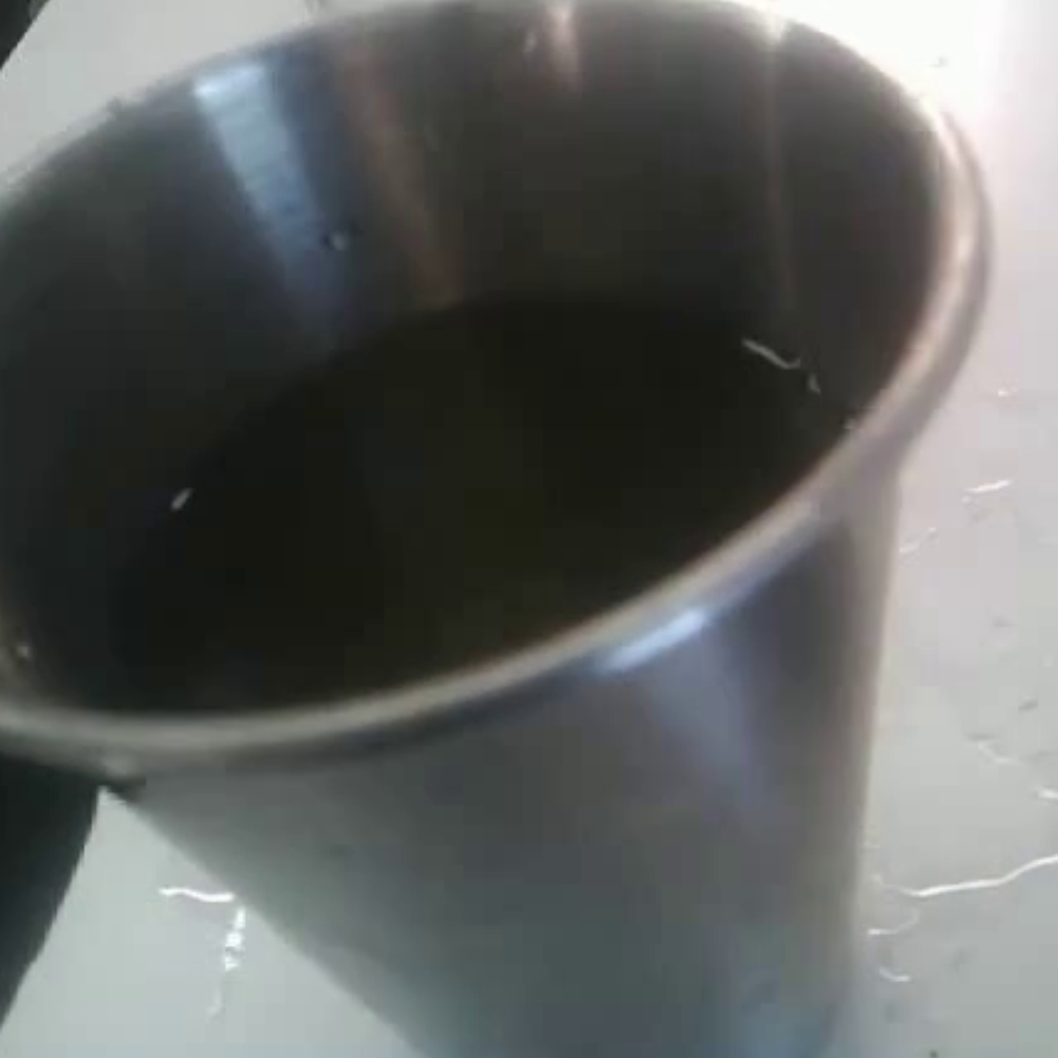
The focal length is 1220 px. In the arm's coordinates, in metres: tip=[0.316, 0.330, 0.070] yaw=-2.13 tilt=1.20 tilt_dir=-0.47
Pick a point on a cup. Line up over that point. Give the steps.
Cup: pixel (28, 390)
Where the gripper would land: (682, 1054)
Gap right in the image ≈ -0.047 m
Gap up in the image ≈ 0.022 m
Image right, in the arm's axes = (cos(yaw), sin(yaw)) = (cos(-2.13), sin(-2.13)) = (-0.531, -0.848)
Image up, in the arm's axes = (-sin(yaw), cos(yaw)) = (0.848, -0.531)
Move = gap right × image right + gap up × image up = -0.047 × (-0.531, -0.848) + 0.022 × (0.848, -0.531) = (0.044, 0.028) m
Goal = tip + move = (0.316, 0.330) + (0.044, 0.028) = (0.360, 0.358) m
Length of the move = √(0.044² + 0.028²) = 0.052 m
Lined up before the move (within 0.02 m)? 0.052 ≥ 0.02, so no
